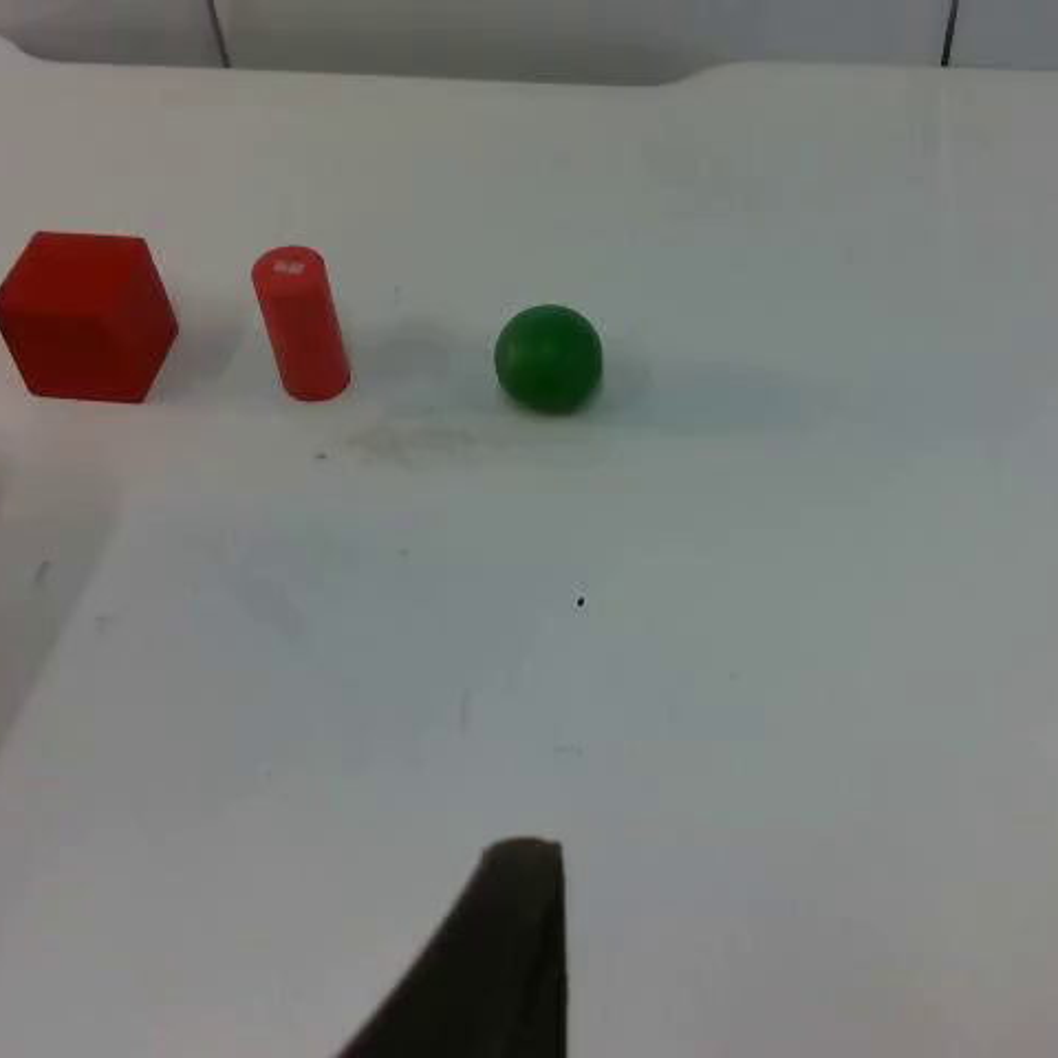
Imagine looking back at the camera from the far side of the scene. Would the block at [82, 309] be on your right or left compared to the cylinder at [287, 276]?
Right
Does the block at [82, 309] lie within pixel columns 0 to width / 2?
Yes
